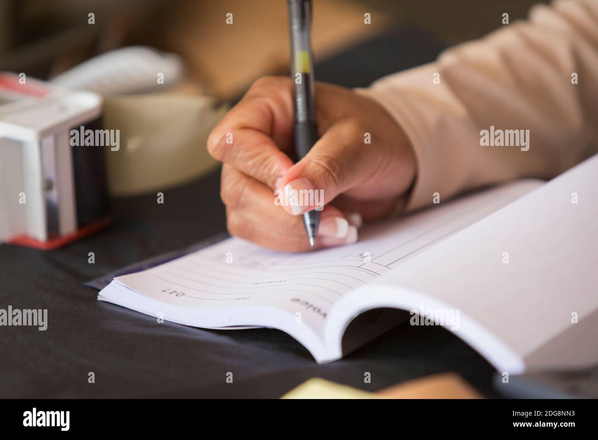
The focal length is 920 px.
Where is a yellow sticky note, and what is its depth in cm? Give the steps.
Position in the image: (327, 390)
Edges: (280, 397), (382, 397)
Span in pixels = 382 − 280 = 102 px
Actual span ≈ 4.5 cm
Depth = focal length × actual span / span in pixels = 920 × 4.5 / 102 = 40.6 cm
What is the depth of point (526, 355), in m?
0.384
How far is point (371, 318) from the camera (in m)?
0.452
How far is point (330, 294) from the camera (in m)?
0.462
